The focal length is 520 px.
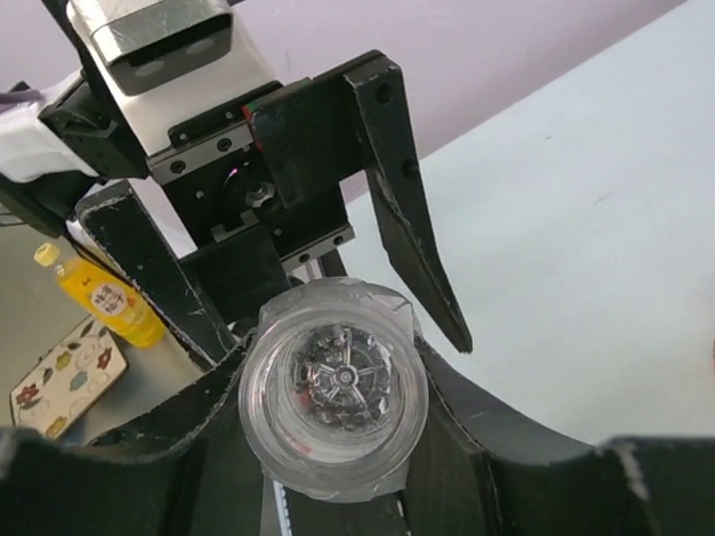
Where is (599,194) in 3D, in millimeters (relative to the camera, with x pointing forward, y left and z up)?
(612, -281, 85)

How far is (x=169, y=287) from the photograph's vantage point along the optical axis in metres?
0.20

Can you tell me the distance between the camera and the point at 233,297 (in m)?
0.25

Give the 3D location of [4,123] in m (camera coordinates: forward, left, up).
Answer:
(0.397, 0.277, 0.114)

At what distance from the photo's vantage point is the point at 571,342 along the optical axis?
20.32 inches

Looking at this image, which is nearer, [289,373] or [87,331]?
[289,373]

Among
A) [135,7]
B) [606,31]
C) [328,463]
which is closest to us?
[328,463]

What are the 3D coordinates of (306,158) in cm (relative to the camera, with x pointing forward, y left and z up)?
(21.8, 2.1, 4.6)

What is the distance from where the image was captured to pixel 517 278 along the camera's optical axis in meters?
0.59

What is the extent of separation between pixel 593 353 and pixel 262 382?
465 mm

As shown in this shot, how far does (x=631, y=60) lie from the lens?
2.387ft

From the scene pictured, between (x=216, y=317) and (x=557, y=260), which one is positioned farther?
(x=557, y=260)

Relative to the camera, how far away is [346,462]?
0.345ft

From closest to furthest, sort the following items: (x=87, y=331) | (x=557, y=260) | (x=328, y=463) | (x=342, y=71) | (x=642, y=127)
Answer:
1. (x=328, y=463)
2. (x=342, y=71)
3. (x=557, y=260)
4. (x=642, y=127)
5. (x=87, y=331)

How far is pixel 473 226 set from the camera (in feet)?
2.20

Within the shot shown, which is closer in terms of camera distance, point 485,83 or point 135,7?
point 135,7

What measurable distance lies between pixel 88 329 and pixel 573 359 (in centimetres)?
79.6

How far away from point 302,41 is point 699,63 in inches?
19.97

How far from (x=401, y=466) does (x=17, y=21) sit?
2.337 ft

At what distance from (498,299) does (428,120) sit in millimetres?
369

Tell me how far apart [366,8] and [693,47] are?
0.43m

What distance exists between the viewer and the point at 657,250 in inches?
21.13

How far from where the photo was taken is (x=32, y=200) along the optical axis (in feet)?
1.57
